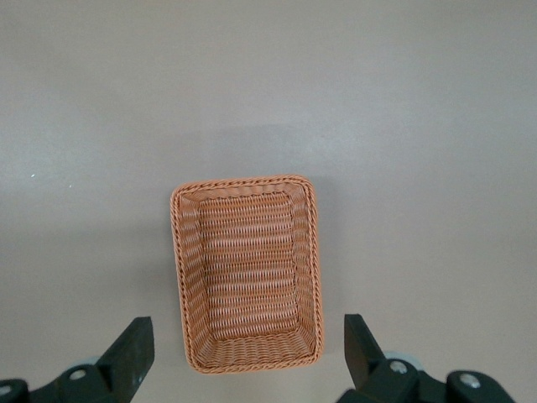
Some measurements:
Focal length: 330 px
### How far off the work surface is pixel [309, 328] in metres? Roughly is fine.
Pixel [309, 328] is 0.03 meters above the work surface.

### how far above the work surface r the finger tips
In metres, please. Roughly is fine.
The tool tip's height over the work surface is 0.44 meters.

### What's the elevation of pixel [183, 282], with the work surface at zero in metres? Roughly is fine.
Pixel [183, 282] is 0.05 meters above the work surface.

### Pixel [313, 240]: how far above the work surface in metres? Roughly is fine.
Measured up from the work surface, pixel [313, 240] is at 0.06 meters.

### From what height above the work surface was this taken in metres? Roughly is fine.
The camera is 0.60 meters above the work surface.

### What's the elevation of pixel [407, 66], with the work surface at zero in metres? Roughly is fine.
Relative to the work surface, the height of pixel [407, 66] is 0.00 meters.

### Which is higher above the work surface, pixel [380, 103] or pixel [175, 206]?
Of pixel [380, 103] and pixel [175, 206], pixel [175, 206] is higher.

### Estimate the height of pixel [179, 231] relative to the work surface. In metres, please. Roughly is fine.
Measured up from the work surface, pixel [179, 231] is at 0.05 meters.

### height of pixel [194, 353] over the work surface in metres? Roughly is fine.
Relative to the work surface, the height of pixel [194, 353] is 0.05 meters.

